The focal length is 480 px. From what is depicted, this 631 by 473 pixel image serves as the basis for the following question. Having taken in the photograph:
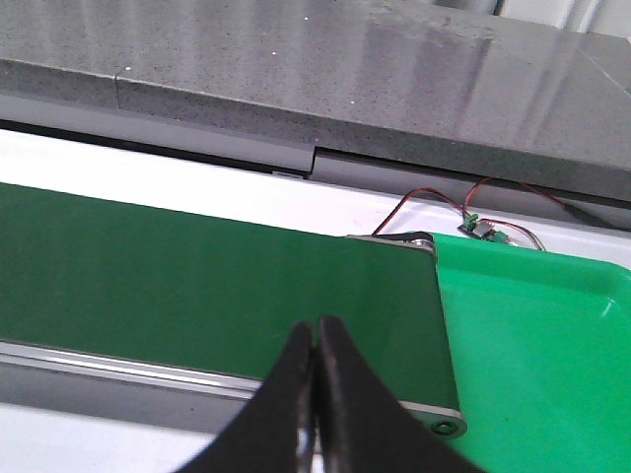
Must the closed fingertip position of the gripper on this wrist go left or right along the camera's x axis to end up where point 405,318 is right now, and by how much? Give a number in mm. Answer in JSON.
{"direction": "right", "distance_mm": 64}

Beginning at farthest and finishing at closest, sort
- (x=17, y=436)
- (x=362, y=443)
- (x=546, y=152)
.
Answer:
(x=546, y=152)
(x=17, y=436)
(x=362, y=443)

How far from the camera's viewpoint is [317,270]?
0.38m

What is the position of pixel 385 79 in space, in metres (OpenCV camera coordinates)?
(0.096, -0.192, 0.642)

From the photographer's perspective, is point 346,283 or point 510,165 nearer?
point 346,283

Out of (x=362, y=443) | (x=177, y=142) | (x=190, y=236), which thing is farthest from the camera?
(x=177, y=142)

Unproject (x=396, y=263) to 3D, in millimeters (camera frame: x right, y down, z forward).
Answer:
(69, 31, 394)

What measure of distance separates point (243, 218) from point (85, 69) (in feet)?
0.77

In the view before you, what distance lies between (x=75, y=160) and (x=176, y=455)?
1.224ft

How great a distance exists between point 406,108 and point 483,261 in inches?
7.97

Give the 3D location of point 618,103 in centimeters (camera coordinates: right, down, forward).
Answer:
(43.4, -17.2, 69.4)

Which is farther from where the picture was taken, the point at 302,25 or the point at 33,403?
the point at 302,25

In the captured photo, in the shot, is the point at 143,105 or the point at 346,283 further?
the point at 143,105

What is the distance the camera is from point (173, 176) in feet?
1.83

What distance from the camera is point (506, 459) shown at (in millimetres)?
345

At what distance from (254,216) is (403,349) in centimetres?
24.9

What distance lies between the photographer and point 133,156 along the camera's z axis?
1.898ft

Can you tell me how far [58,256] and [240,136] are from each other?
27.0cm

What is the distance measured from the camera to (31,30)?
1.949 feet

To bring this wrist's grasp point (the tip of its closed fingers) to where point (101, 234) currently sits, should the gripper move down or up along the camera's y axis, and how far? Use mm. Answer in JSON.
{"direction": "up", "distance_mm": 25}

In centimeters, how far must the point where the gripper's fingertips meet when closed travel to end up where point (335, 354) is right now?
2.5

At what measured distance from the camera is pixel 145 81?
0.53 meters

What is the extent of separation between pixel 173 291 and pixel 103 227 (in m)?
0.09

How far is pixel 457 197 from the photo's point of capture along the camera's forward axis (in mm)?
592

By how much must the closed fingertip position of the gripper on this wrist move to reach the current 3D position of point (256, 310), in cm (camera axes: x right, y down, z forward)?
(-4.2, 2.8, 22.1)

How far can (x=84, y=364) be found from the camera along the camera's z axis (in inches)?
11.61

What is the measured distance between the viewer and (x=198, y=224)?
39.8 centimetres
